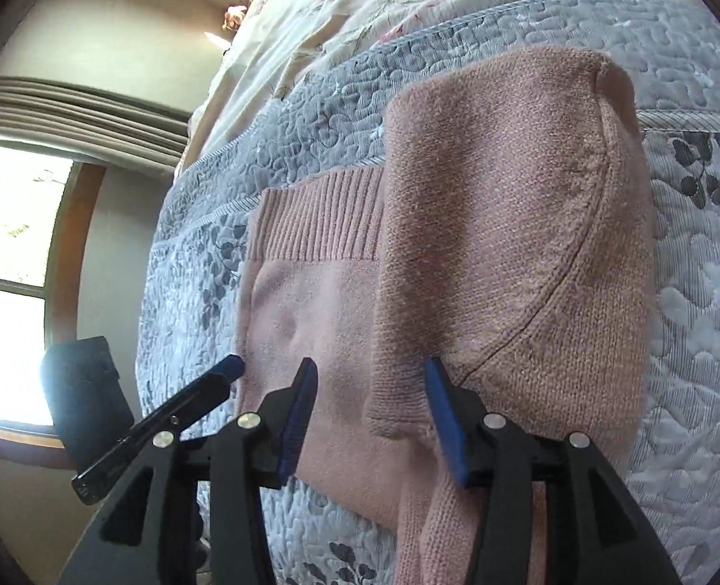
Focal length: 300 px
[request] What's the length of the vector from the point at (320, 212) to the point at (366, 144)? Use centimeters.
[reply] roughly 9.0 cm
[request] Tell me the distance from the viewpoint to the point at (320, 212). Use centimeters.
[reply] roughly 23.8 cm
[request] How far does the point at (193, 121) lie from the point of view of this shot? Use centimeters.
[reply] roughly 64.0 cm
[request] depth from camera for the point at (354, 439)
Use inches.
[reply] roughly 7.4 in
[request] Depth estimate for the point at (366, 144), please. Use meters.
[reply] roughly 0.263 m
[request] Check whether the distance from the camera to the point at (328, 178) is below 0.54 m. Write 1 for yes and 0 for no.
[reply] 1
